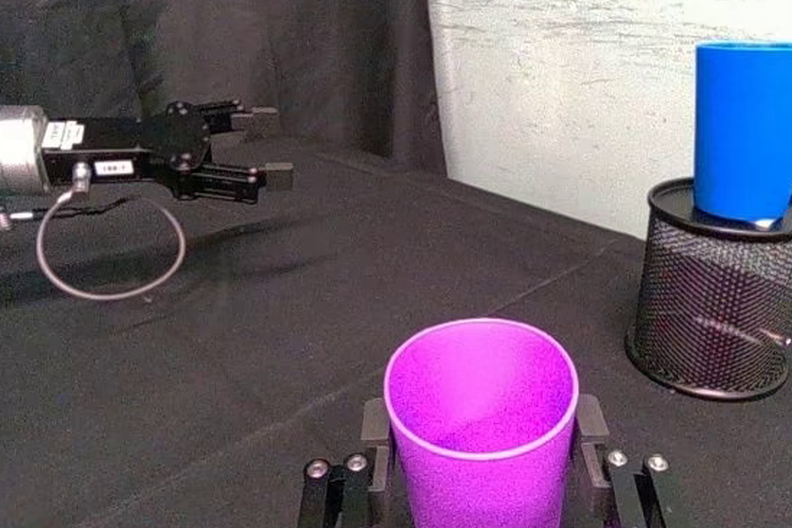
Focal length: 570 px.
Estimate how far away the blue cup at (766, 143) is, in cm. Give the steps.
Physical size ≈ 8.4 cm
Endpoints: (765, 220), (769, 44)
Size in the image = √((769 - 765)² + (220 - 44)²) = 176 px
Distance from the camera = focal length · physical size / size in the image = 570 · 8.4 / 176 = 27.2 cm
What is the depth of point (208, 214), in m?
0.581
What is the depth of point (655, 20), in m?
0.709
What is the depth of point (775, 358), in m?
0.296
